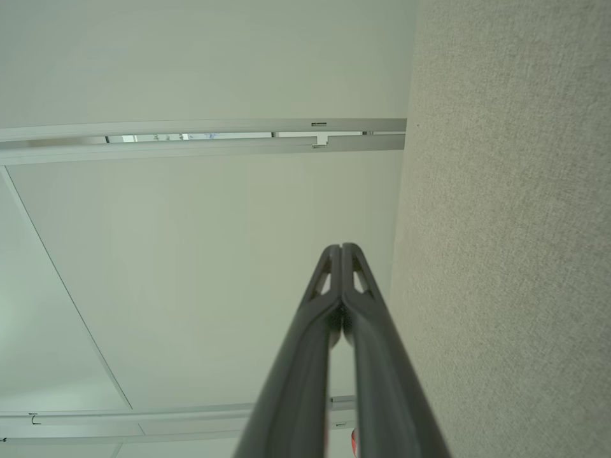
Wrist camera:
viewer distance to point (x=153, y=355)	109.1 cm.
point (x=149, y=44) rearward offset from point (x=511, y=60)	49.2 cm.
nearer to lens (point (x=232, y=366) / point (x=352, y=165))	Point (x=352, y=165).
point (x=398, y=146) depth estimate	75.7 cm.
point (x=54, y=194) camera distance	82.8 cm.
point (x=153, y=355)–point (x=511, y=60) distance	123.4 cm.
